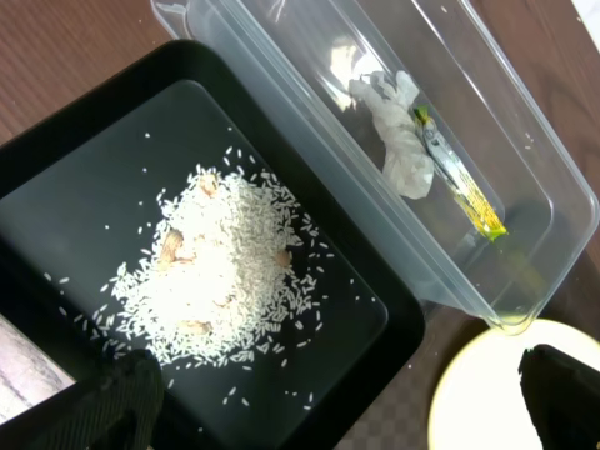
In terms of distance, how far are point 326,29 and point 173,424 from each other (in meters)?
0.319

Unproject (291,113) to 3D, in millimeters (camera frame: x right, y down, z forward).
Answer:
(-4, -67, 243)

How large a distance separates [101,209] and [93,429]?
228mm

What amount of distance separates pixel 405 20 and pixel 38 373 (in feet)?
1.232

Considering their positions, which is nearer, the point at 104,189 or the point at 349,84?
the point at 104,189

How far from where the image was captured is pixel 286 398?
0.305 metres

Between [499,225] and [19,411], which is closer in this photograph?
[19,411]

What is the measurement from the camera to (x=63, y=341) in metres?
0.262

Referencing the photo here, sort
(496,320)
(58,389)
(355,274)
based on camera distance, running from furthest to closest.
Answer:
1. (355,274)
2. (58,389)
3. (496,320)

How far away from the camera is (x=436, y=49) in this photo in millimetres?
335

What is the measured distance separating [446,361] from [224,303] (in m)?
0.203

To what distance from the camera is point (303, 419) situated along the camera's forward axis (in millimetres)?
307

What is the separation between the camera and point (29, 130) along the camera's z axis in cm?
24.2

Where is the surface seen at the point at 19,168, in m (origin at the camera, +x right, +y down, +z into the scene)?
(-0.166, -0.034, 0.256)

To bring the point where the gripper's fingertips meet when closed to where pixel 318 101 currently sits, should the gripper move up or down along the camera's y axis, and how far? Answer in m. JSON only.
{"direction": "up", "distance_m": 0.100}

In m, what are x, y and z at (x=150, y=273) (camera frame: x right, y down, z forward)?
(-0.099, 0.032, 0.282)

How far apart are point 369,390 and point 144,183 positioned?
0.730 feet

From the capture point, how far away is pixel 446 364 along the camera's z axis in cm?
34.9

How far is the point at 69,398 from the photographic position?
0.236ft

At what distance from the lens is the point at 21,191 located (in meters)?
0.265

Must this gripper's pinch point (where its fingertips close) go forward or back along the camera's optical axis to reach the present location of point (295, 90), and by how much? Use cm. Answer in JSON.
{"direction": "forward", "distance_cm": 12.5}

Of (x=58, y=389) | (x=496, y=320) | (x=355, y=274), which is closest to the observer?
(x=496, y=320)

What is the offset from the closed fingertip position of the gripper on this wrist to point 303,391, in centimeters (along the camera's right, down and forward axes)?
(-0.5, 9.3, 21.4)

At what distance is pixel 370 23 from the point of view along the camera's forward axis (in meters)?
0.341

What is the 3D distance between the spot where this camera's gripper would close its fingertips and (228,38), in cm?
21.1

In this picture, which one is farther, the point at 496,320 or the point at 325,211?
the point at 325,211

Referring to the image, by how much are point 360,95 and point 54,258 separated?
0.807 feet
